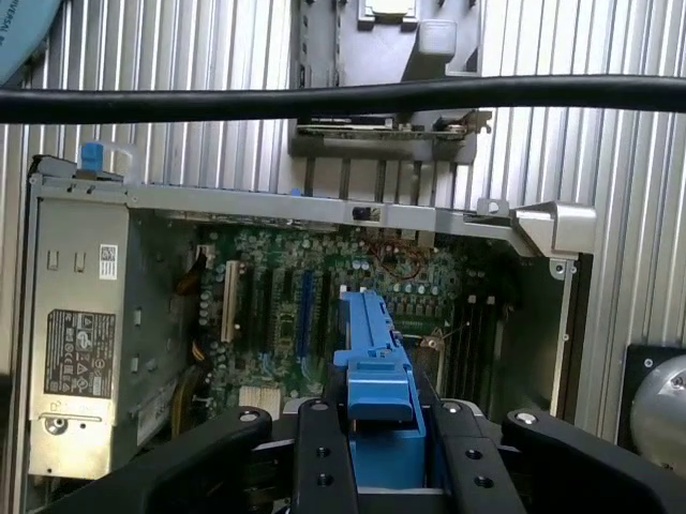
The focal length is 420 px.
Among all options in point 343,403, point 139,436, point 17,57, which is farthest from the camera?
point 17,57

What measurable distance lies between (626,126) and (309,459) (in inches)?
21.30

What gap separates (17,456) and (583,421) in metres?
0.55

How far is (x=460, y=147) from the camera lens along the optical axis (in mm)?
445

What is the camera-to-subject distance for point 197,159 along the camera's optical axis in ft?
1.53

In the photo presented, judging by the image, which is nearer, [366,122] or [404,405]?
[404,405]

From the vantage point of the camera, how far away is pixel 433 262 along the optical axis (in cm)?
45.8

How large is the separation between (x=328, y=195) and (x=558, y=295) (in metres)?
0.26

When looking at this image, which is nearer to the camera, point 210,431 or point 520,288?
point 210,431

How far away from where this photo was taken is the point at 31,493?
0.33 meters

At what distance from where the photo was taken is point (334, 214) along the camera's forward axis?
11.94 inches

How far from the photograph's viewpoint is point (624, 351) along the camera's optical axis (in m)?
0.48

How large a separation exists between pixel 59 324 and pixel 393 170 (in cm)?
34.6

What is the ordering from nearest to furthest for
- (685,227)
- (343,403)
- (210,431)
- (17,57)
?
(210,431), (343,403), (17,57), (685,227)

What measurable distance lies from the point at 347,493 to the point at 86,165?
321 millimetres

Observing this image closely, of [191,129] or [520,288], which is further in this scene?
[191,129]

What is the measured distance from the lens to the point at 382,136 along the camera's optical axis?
1.352ft

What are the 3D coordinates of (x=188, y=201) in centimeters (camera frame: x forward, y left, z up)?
(30.1, 11.0, 4.3)

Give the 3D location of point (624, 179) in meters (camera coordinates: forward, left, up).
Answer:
(0.472, -0.319, 0.093)

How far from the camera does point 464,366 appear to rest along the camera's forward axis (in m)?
0.46

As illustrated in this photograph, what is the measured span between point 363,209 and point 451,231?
0.07 meters

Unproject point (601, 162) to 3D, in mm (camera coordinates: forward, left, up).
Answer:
(472, -293, 112)

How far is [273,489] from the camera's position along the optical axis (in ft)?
0.34
